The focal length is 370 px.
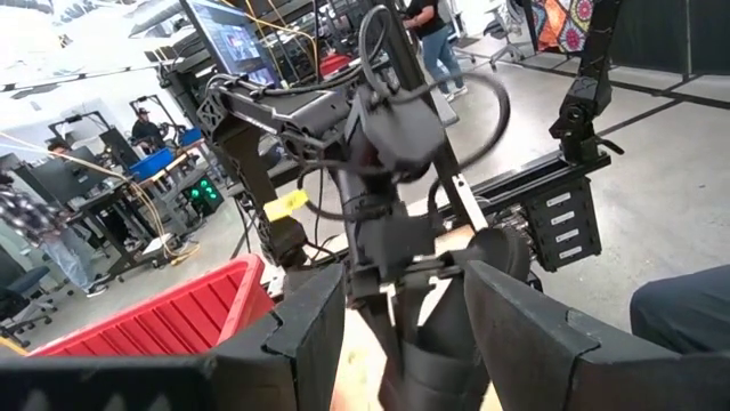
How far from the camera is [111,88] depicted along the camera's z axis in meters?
5.104

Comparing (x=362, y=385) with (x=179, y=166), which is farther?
(x=179, y=166)

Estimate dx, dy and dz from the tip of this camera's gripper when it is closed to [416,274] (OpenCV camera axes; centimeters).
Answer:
(3.2, 3.7, 20.8)

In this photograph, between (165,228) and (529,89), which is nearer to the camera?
(529,89)

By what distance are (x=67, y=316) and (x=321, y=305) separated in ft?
17.066

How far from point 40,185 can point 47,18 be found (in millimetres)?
1783

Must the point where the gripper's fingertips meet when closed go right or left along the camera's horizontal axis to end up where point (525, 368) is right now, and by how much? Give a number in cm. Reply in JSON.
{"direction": "right", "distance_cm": 2.1}

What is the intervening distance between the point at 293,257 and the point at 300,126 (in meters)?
0.459

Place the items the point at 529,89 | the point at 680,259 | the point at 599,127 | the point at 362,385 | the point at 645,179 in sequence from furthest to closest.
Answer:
1. the point at 529,89
2. the point at 599,127
3. the point at 645,179
4. the point at 680,259
5. the point at 362,385

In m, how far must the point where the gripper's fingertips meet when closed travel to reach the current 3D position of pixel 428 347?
0.224

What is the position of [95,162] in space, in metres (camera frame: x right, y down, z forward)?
(-3.124, -0.533, 4.185)

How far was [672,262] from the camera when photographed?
1.437 m

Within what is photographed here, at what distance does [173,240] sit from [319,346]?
16.188 ft

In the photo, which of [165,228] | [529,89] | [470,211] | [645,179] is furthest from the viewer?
[165,228]

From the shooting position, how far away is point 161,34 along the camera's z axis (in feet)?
17.706

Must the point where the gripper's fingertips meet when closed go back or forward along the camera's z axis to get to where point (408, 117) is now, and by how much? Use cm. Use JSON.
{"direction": "forward", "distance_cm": 18.3}

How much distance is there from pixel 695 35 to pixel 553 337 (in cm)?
332.6

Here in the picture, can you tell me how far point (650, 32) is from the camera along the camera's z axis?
2.681 meters

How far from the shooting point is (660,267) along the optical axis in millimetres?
1441

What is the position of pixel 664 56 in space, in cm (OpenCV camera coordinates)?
(216.4, -111.3, 266.3)

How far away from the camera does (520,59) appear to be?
4592mm

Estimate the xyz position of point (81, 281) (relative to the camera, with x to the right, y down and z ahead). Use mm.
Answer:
(-3292, 829, 4197)

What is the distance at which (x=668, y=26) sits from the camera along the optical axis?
99.08 inches

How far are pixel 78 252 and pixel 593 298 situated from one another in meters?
4.988

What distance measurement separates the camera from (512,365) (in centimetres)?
7.7

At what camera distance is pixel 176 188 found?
481.3 centimetres
